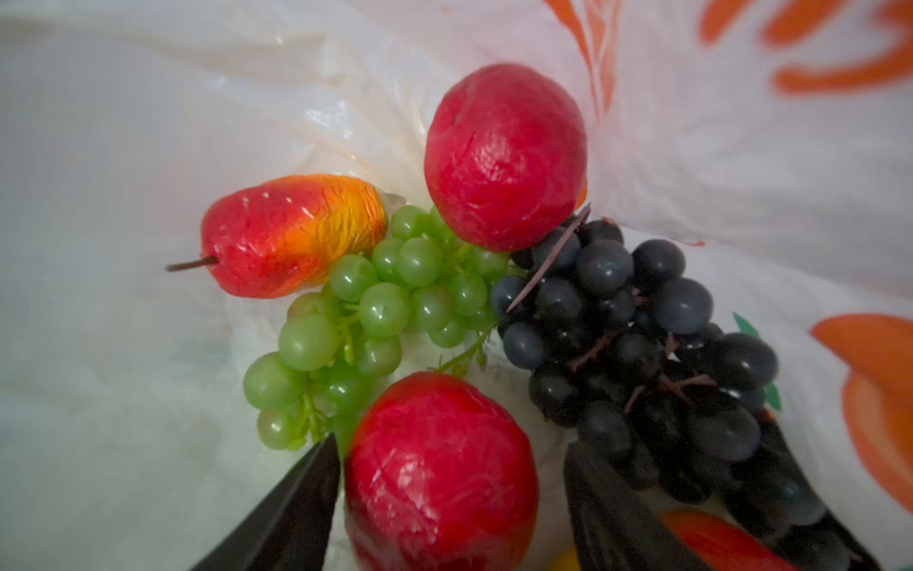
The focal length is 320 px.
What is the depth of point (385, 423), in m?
0.082
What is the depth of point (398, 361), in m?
0.122
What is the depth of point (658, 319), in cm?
11.4
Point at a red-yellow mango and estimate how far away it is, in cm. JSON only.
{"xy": [292, 234], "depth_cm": 11.7}
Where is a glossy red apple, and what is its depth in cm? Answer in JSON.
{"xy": [440, 489], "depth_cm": 7.2}
